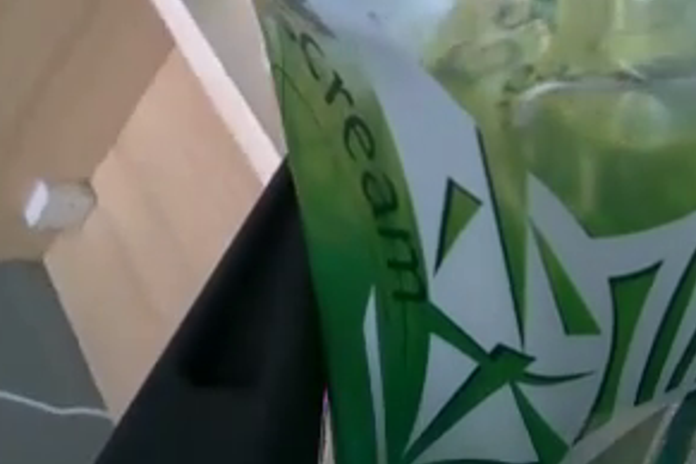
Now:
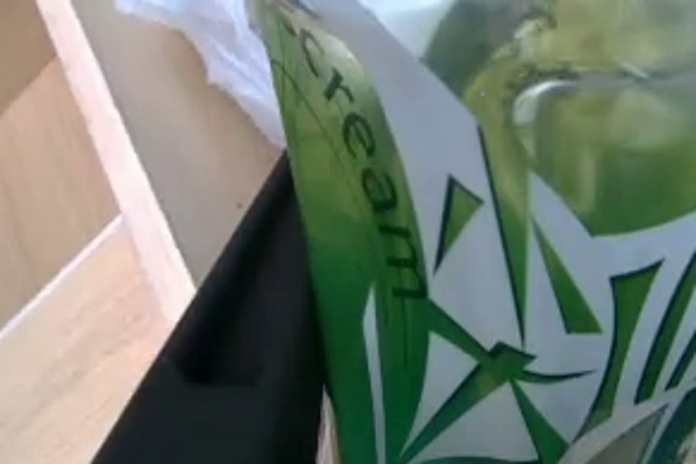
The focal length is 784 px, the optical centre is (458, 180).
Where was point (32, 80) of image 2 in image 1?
[152, 81]
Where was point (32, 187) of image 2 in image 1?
[169, 181]
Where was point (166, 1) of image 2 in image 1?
hidden
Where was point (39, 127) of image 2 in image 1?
[166, 125]
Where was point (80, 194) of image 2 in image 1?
[213, 182]
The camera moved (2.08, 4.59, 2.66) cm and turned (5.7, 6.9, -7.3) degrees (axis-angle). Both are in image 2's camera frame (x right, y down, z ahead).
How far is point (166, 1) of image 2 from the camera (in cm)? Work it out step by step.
Match in image 1: hidden, so can't triangulate
Depth ≈ 35.7 cm
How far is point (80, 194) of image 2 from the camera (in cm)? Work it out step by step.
Match in image 1: (213, 182)
Lens distortion: small
Corrected for the turn = (213, 182) rotated by (-5.7, -6.9, 7.3) degrees = (101, 223)
Parallax in y = 223 - 194 = 29 px
Pixels from centre = 223 - 180 = 43 px
Depth = (focal length * move down - pixels from centre * move ahead) / parallax = (784 * 4.59 - 43 * 2.66) / 29 = (3598.56 - 114.38) / 29 = 3484.18 / 29 = 120.1 cm
